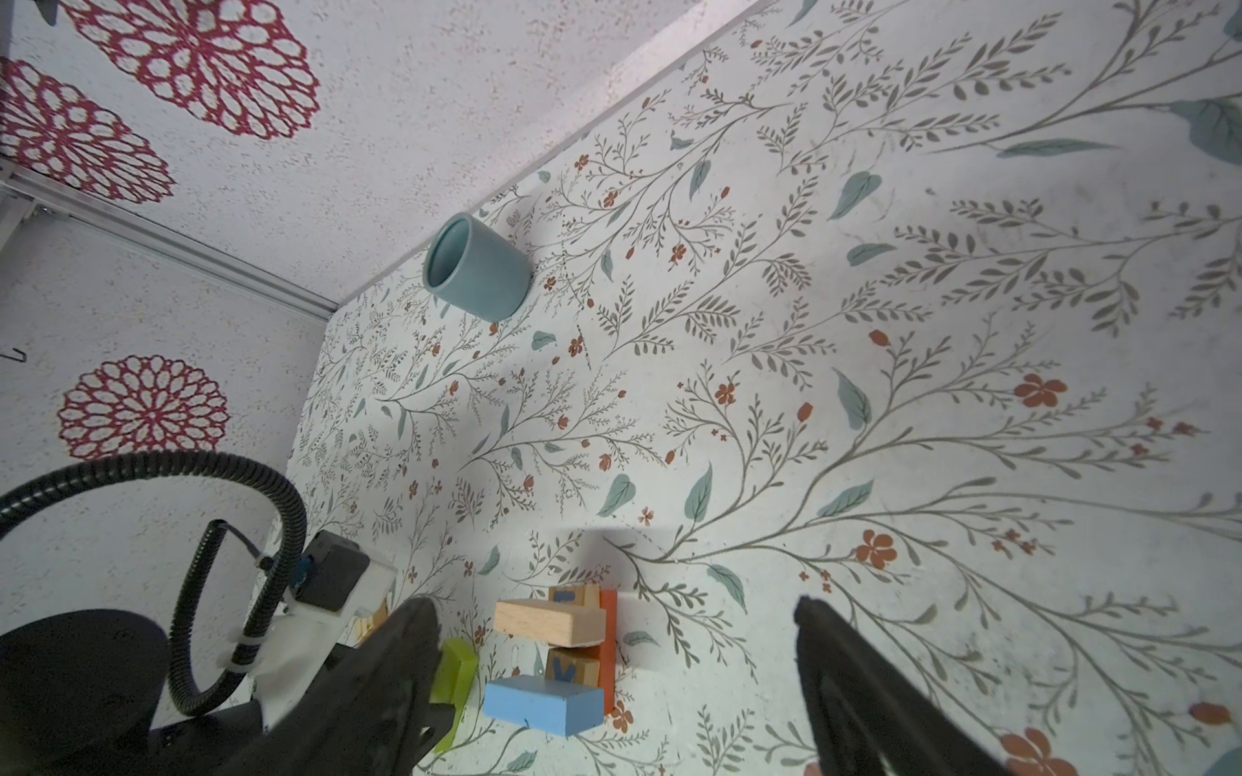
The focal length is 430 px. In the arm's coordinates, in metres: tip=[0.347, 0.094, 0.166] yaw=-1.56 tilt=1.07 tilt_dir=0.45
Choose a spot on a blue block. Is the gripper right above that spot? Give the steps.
Blue block: at (554, 707)
Where the gripper would land: (813, 610)
Error right in the image ≈ -0.109 m
Error up in the image ≈ -0.038 m
Image right, in the arm's axes = (cos(yaw), sin(yaw)) = (cos(-1.56), sin(-1.56)) = (0.011, -1.000)
Image up, in the arm's axes = (-sin(yaw), cos(yaw)) = (1.000, 0.011)
Move = error right * image right + error up * image up = -0.109 * (0.011, -1.000) + (-0.038) * (1.000, 0.011) = (-0.039, 0.109) m
Goal = tip + move = (0.347, 0.094) + (-0.039, 0.109) = (0.308, 0.203) m
Distance to move = sqrt((-0.039)^2 + 0.109^2) = 0.116 m
Lined up (within 0.02 m)? 0.116 >= 0.02, so no
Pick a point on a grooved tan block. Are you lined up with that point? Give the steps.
Grooved tan block: at (558, 623)
Where the gripper would land: (813, 610)
Error right in the image ≈ -0.107 m
Error up in the image ≈ -0.005 m
Image right, in the arm's axes = (cos(yaw), sin(yaw)) = (cos(-1.56), sin(-1.56)) = (0.011, -1.000)
Image up, in the arm's axes = (-sin(yaw), cos(yaw)) = (1.000, 0.011)
Move = error right * image right + error up * image up = -0.107 * (0.011, -1.000) + (-0.005) * (1.000, 0.011) = (-0.006, 0.107) m
Goal = tip + move = (0.347, 0.094) + (-0.006, 0.107) = (0.341, 0.201) m
Distance to move = sqrt((-0.006)^2 + 0.107^2) = 0.107 m
Lined up (within 0.02 m)? 0.107 >= 0.02, so no
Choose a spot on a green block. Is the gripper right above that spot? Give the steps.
Green block: at (459, 661)
Where the gripper would land: (813, 610)
Error right in the image ≈ -0.249 m
Error up in the image ≈ -0.030 m
Image right, in the arm's axes = (cos(yaw), sin(yaw)) = (cos(-1.56), sin(-1.56)) = (0.011, -1.000)
Image up, in the arm's axes = (-sin(yaw), cos(yaw)) = (1.000, 0.011)
Move = error right * image right + error up * image up = -0.249 * (0.011, -1.000) + (-0.030) * (1.000, 0.011) = (-0.033, 0.249) m
Goal = tip + move = (0.347, 0.094) + (-0.033, 0.249) = (0.314, 0.343) m
Distance to move = sqrt((-0.033)^2 + 0.249^2) = 0.251 m
Lined up (within 0.02 m)? 0.251 >= 0.02, so no
